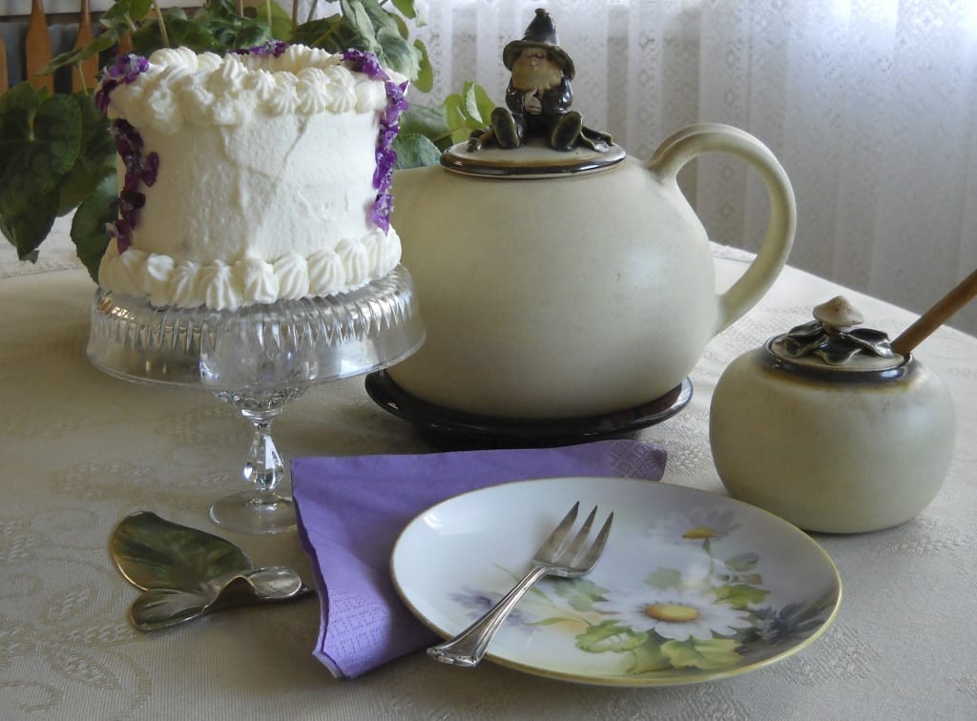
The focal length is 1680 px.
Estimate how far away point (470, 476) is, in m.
0.79
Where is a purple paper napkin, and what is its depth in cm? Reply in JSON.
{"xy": [384, 508], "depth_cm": 75.3}
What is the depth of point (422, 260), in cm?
84.2
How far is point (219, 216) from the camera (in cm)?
74.2
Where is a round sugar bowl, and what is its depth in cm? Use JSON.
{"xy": [832, 426], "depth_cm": 73.3}
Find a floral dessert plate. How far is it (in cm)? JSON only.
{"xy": [637, 587], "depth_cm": 69.9}
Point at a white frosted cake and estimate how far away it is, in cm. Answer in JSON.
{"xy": [249, 175], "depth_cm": 73.7}
